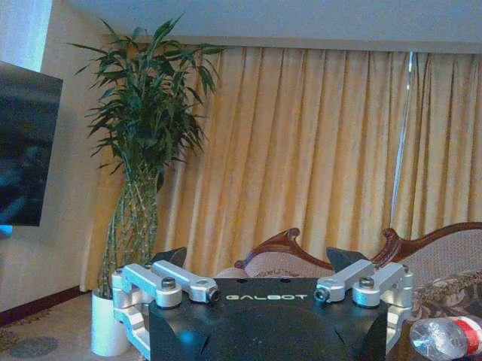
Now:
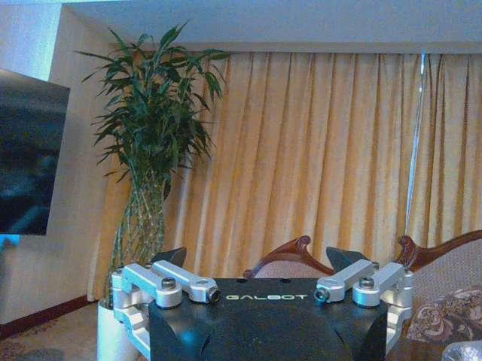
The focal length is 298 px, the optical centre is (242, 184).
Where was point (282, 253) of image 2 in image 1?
[272, 244]
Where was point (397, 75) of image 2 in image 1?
[386, 73]
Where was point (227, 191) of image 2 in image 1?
[219, 184]
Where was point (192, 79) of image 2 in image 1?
[185, 73]
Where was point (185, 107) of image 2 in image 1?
[178, 101]
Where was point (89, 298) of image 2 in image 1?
[82, 289]
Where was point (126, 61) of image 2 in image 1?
[120, 54]
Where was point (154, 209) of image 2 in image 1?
[147, 201]
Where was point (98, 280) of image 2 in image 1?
[91, 271]
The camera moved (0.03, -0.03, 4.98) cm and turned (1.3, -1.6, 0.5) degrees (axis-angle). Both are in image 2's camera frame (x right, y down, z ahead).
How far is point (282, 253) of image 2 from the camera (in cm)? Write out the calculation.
Same point in image 1: (272, 244)
Lens distortion: small
With the camera's turn undone = (272, 244) rotated by (-1.3, 1.6, -0.5) degrees = (281, 251)
Parallax in y = 251 - 253 = -2 px, too small to triangulate
Depth by eye ~ 179.3 cm
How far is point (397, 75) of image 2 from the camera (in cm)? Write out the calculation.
Same point in image 1: (386, 73)
Lens distortion: small
With the camera's turn undone = (386, 73) rotated by (-1.3, 1.6, -0.5) degrees = (394, 78)
Parallax in x = 394 - 397 = -3 px, too small to triangulate
Depth by eye ~ 227.1 cm
